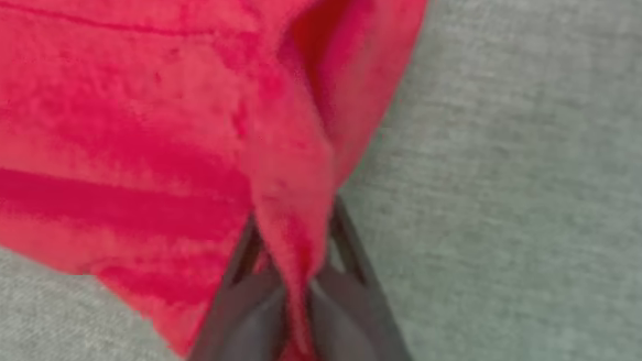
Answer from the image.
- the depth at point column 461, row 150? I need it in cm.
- 10.1 centimeters
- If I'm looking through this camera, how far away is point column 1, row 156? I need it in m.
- 0.109 meters
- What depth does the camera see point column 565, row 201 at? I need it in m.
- 0.100 meters
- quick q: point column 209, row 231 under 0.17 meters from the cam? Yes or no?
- Yes
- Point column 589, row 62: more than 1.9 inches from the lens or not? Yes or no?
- Yes
